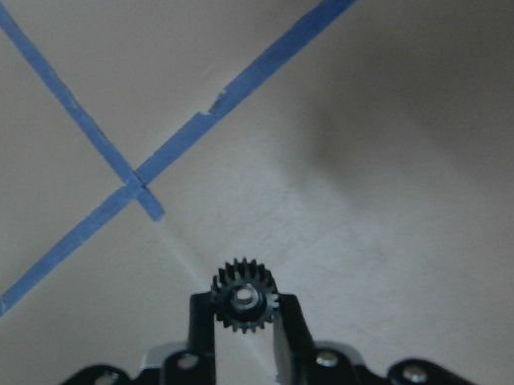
**Question:** Ignore everything else; how wide is the small black bearing gear at (x=245, y=295)?
**Answer:** About 21 millimetres.

**Question:** In this picture, how far from the camera is the small black bearing gear at (x=245, y=295)?
**Answer:** About 153 millimetres.

